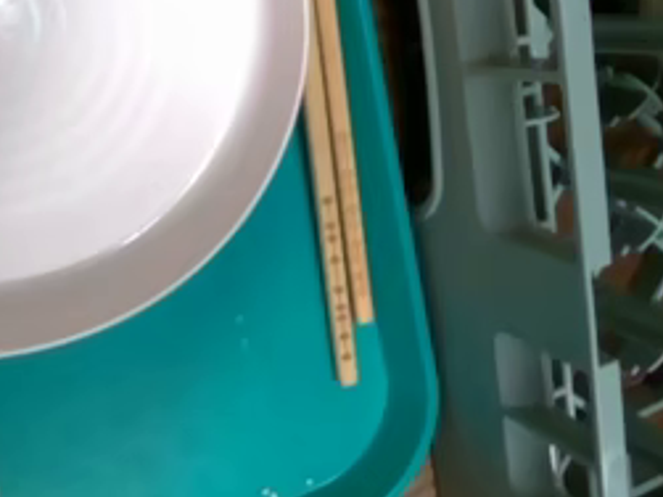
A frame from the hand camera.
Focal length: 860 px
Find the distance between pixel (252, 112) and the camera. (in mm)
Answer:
275 millimetres.
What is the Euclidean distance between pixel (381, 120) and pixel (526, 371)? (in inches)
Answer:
3.8 inches.
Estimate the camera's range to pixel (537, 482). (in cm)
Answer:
29.1 centimetres.
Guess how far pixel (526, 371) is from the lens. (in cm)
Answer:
27.8 centimetres.
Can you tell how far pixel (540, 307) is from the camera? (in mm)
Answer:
253 millimetres.
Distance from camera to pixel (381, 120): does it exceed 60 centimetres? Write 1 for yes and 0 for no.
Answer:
0
